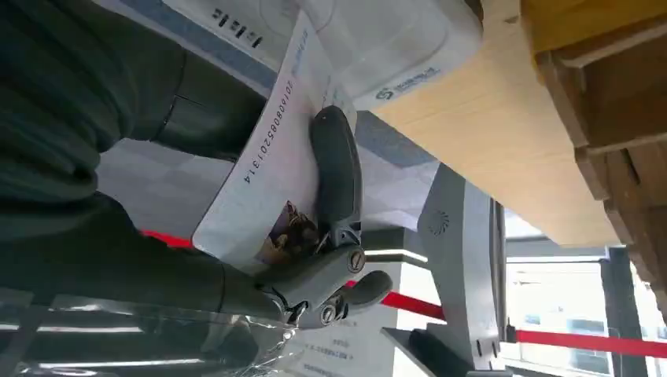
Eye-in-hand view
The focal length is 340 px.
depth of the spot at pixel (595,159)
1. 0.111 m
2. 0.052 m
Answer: 1
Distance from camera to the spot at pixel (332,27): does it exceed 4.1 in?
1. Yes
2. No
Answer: 1
